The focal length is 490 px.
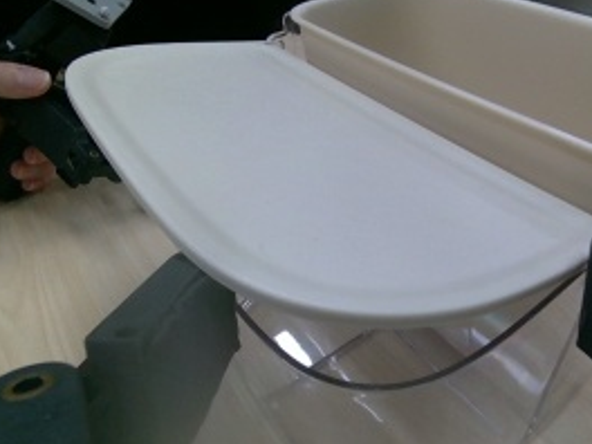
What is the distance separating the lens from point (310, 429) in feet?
0.692

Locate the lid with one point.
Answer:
(330, 193)

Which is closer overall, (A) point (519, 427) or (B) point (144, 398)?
(B) point (144, 398)

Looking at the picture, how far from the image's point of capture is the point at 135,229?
0.342m

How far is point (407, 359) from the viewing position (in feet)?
0.758

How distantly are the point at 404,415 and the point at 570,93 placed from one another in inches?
5.98

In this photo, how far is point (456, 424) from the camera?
0.199 meters

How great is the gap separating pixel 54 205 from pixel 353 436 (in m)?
0.282

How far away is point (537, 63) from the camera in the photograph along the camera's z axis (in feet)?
0.623

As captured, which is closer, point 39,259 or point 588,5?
point 39,259

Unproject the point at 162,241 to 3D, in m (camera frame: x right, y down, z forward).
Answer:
(-0.084, 0.013, 0.328)

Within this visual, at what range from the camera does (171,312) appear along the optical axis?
2.93 inches

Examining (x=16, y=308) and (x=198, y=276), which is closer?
(x=198, y=276)

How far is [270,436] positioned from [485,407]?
0.095 metres

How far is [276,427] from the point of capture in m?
0.214

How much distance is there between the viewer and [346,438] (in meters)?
0.204

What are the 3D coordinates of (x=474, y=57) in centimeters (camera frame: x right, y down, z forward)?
(8.1, -7.5, 21.4)

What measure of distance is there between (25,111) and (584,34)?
30.2 centimetres
